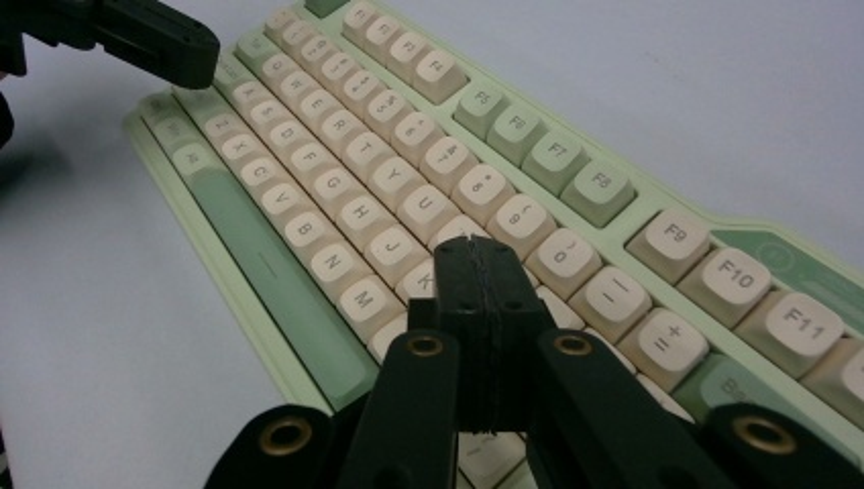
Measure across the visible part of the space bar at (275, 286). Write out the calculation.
Real size ~ 1.8 cm
Edge pixels: (258, 298), (302, 268)
Apparent size = sqrt((302 - 258)**2 + (298 - 268)**2) = 53 px
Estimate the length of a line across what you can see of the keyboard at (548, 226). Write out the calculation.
Real size ~ 24.8 cm
Edge pixels: (159, 186), (828, 255)
Apparent size = sqrt((828 - 159)**2 + (255 - 186)**2) = 673 px
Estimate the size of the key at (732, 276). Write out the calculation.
Real size ~ 1.8 cm
Edge pixels: (704, 308), (749, 258)
Apparent size = sqrt((749 - 704)**2 + (308 - 258)**2) = 67 px
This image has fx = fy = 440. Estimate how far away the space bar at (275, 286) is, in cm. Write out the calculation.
Depth = focal length * real size / apparent size = 440 * 1.8 / 53 = 14.9 cm
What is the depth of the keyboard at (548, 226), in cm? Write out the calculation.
Depth = focal length * real size / apparent size = 440 * 24.8 / 673 = 16.2 cm
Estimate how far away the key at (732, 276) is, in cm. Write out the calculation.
Depth = focal length * real size / apparent size = 440 * 1.8 / 67 = 11.8 cm
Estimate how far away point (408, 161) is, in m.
0.175
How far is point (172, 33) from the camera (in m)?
0.174
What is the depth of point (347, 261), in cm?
15.3
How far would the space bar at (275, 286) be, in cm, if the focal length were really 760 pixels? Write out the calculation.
Depth = focal length * real size / apparent size = 760 * 1.8 / 53 = 25.8 cm
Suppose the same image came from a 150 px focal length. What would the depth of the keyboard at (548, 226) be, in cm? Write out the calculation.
Depth = focal length * real size / apparent size = 150 * 24.8 / 673 = 5.5 cm
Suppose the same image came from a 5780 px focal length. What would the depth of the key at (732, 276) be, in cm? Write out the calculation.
Depth = focal length * real size / apparent size = 5780 * 1.8 / 67 = 155.3 cm
